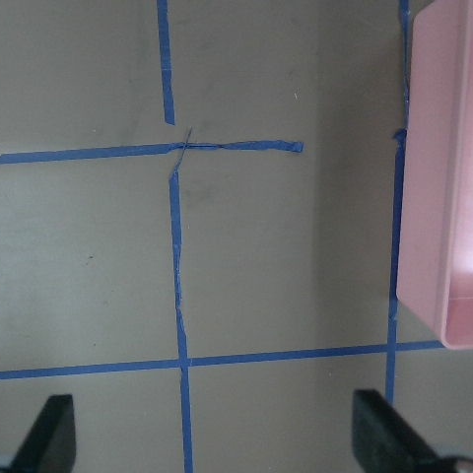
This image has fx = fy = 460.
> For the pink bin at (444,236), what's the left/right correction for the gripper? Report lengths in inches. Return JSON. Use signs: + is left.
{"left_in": -8.6}
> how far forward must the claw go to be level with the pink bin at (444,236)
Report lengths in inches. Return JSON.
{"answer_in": 9.6}
